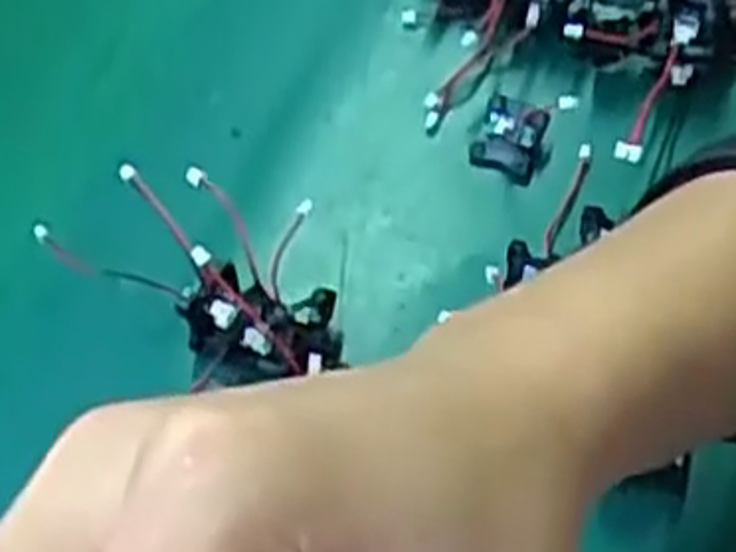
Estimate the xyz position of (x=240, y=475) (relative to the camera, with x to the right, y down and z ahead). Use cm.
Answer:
(-1.7, 2.6, 18.8)

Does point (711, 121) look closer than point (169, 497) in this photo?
No

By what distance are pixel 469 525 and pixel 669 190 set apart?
0.492 ft

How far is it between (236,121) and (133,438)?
0.301 m

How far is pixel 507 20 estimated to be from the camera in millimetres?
498

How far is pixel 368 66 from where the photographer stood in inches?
19.68

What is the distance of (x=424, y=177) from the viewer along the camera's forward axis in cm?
47.1

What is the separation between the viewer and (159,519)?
7.24 inches

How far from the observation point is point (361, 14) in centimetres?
52.2

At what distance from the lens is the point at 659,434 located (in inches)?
10.91

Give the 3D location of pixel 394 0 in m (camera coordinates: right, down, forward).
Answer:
(0.010, -0.100, 0.519)

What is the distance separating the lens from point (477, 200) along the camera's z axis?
46.6cm

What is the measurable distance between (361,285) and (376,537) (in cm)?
25.3

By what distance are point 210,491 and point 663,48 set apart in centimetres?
32.9

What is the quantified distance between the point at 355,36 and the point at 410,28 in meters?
0.020

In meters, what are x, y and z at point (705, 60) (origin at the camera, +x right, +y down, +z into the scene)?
(0.114, -0.073, 0.470)

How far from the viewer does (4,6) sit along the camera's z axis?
142.0cm

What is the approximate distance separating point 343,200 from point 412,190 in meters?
0.023

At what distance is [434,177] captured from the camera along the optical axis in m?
0.471
